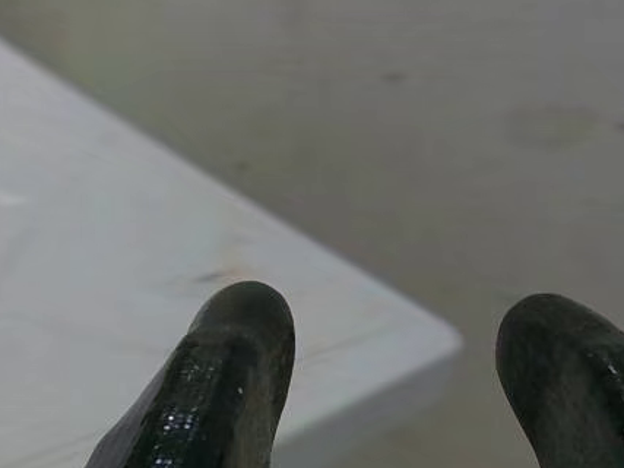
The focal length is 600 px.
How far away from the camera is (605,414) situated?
0.07 m

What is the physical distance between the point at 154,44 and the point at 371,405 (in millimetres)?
765

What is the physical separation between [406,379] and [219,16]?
669 millimetres

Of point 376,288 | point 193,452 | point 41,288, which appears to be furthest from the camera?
point 376,288

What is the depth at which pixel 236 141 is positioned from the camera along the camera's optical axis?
0.84 m

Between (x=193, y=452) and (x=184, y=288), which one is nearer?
(x=193, y=452)

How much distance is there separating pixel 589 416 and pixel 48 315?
26.0 cm

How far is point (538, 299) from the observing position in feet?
0.32

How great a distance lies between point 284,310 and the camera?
0.10 m

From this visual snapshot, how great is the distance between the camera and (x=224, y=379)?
0.07m

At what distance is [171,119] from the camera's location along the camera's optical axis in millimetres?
899

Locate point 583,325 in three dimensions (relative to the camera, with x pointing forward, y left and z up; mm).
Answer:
(81, -39, -13)

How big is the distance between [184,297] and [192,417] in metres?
0.27

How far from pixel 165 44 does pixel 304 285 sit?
63.8 cm

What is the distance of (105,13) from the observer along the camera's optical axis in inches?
38.46

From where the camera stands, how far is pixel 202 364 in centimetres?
7.0

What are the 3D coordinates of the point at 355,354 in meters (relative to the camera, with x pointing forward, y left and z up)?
(0.310, -0.024, -0.064)

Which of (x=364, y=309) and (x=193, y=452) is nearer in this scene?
(x=193, y=452)

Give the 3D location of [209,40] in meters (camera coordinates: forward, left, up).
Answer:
(0.847, 0.139, 0.265)

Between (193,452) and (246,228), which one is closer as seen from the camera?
(193,452)

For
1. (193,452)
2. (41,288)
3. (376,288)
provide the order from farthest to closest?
(376,288) > (41,288) > (193,452)

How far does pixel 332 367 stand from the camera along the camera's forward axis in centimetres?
29.4
